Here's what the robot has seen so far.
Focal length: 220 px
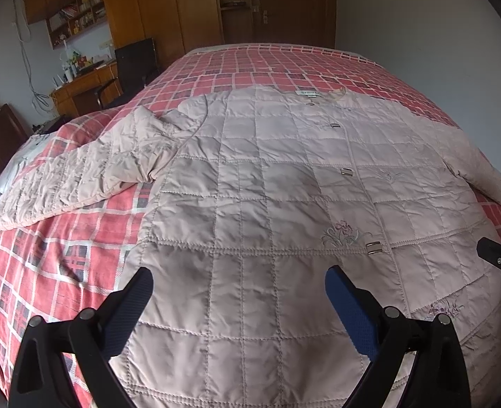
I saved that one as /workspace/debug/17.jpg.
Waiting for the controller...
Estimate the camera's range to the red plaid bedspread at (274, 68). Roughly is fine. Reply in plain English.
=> The red plaid bedspread at (274, 68) has a depth from the camera of 54 cm.
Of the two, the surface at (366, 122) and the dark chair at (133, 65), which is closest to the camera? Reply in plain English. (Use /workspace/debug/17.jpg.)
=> In the comparison between the surface at (366, 122) and the dark chair at (133, 65), the closer to the camera is the surface at (366, 122).
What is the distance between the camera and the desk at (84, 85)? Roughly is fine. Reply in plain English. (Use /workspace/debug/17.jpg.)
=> The desk at (84, 85) lies at roughly 166 cm from the camera.
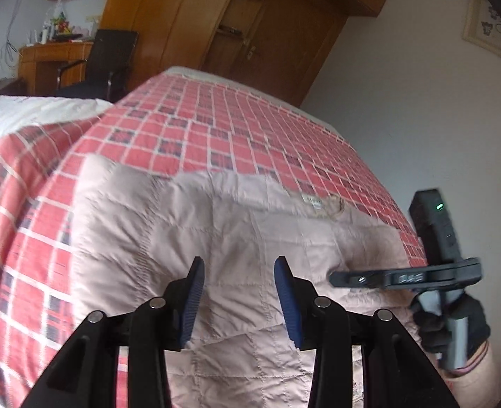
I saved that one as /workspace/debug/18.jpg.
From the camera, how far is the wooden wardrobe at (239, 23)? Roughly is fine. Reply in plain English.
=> The scene depth at the wooden wardrobe at (239, 23) is 152 cm.
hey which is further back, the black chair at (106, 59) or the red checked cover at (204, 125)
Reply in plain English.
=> Between the red checked cover at (204, 125) and the black chair at (106, 59), the one that lies farther from the camera is the black chair.
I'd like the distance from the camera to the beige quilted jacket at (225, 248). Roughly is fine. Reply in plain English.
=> The distance from the camera to the beige quilted jacket at (225, 248) is 24 cm.
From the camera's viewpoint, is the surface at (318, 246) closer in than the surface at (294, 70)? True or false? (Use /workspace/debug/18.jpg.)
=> True.
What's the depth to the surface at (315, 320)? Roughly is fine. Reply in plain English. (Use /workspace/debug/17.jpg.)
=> The surface at (315, 320) has a depth from the camera of 13 cm.
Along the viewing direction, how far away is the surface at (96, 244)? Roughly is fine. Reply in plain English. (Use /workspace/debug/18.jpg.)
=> The photo places the surface at (96, 244) at a depth of 17 cm.
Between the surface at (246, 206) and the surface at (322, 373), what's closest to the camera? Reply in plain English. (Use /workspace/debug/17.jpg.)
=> Of the surface at (246, 206) and the surface at (322, 373), nearest the camera position is the surface at (322, 373).
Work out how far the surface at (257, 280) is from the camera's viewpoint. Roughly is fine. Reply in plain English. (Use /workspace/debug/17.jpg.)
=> The surface at (257, 280) has a depth from the camera of 15 cm.
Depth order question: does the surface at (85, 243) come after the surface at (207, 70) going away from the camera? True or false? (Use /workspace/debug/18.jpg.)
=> False.
